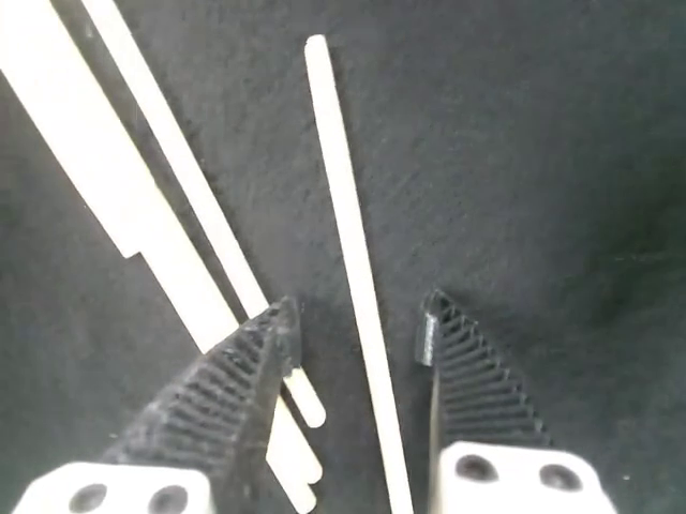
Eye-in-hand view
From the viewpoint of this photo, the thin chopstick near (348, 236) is 12.5cm away.
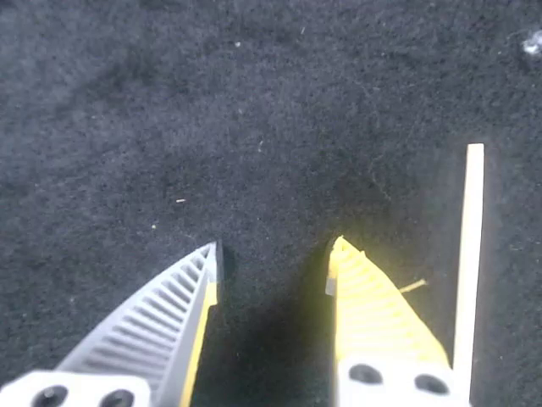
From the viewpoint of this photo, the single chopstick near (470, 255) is 16.9cm away.
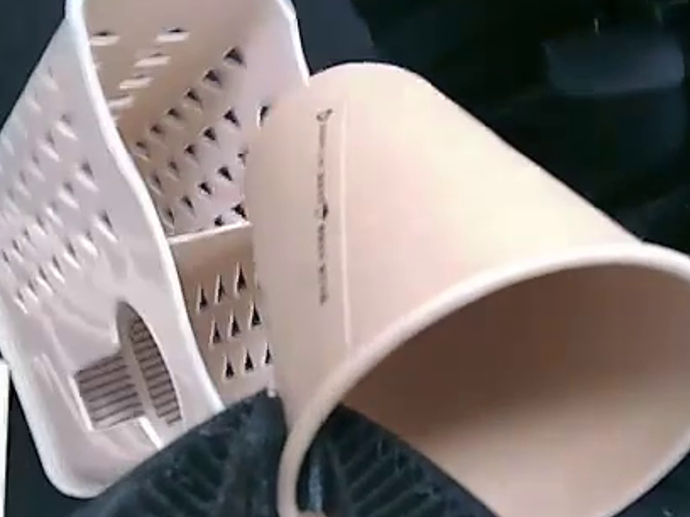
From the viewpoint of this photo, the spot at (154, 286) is 21.2cm away.
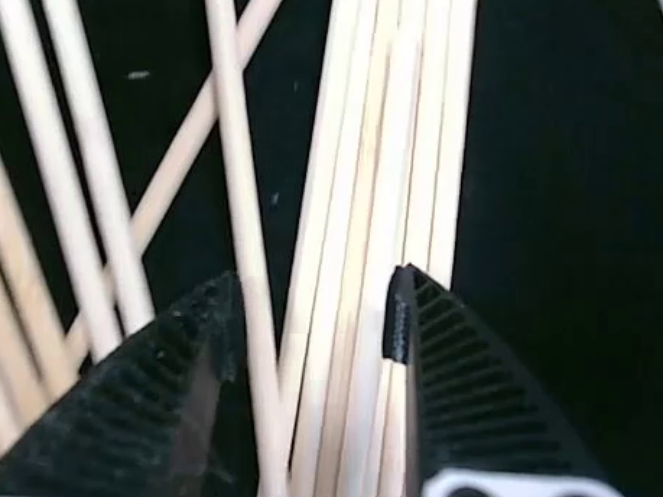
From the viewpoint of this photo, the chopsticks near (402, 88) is 13.7cm away.
